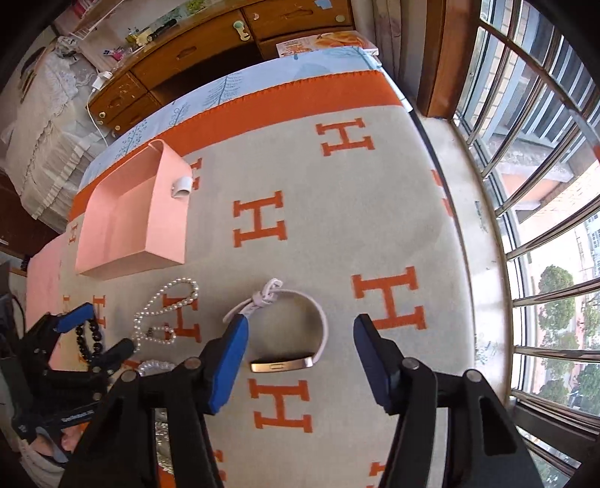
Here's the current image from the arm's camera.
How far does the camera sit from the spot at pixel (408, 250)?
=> It's roughly 0.152 m from the lens.
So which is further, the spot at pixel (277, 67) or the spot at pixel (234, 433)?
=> The spot at pixel (277, 67), by depth.
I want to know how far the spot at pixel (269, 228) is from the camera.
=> 0.182 m, roughly.
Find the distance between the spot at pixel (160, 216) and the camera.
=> Around 0.169 m.
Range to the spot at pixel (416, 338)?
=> Close to 0.137 m.
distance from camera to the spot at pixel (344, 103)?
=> 0.197 m.
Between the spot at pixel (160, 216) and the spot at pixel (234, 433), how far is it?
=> The distance is about 0.196 m.
